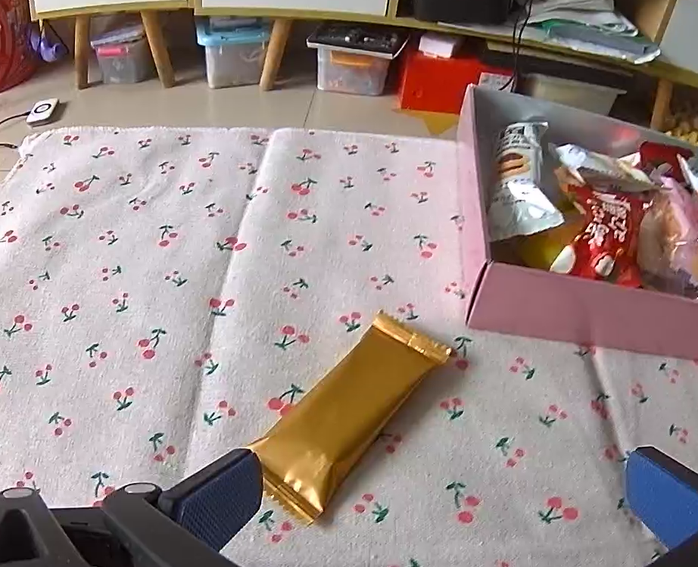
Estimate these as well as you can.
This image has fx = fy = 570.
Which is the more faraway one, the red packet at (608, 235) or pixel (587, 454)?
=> red packet at (608, 235)
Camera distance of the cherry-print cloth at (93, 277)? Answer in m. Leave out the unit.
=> 0.29
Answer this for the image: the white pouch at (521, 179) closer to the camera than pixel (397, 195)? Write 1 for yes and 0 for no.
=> 1
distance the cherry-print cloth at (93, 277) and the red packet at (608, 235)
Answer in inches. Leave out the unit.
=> 11
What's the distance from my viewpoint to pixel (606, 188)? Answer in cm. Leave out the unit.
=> 31
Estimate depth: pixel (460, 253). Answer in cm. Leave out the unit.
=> 32
